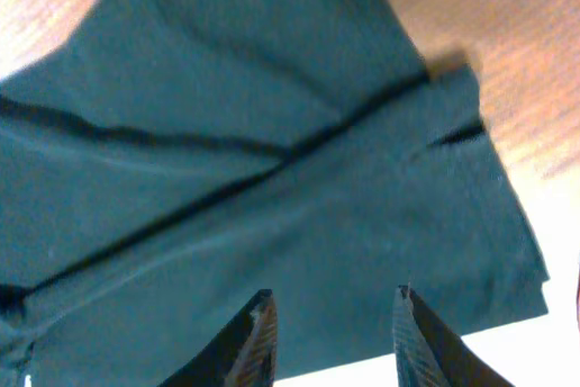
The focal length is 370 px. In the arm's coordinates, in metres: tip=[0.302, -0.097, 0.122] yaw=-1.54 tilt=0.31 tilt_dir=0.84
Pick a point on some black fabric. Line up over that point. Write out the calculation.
Black fabric: pixel (232, 152)
Going straight down, the gripper lands at: (383, 193)
Offset right in the picture ≈ -0.099 m
Offset up in the picture ≈ 0.022 m
Picture right, in the arm's axes = (cos(yaw), sin(yaw)) = (cos(-1.54), sin(-1.54)) = (0.031, -1.000)
Picture up, in the arm's axes = (-sin(yaw), cos(yaw)) = (1.000, 0.031)
Move = offset right × picture right + offset up × picture up = -0.099 × (0.031, -1.000) + 0.022 × (1.000, 0.031) = (0.019, 0.100) m
Target = tip + move = (0.302, -0.097) + (0.019, 0.100) = (0.321, 0.003) m
Length of the move = √(0.019² + 0.100²) = 0.102 m
Lined up before the move (within 0.02 m)? 0.102 ≥ 0.02, so no
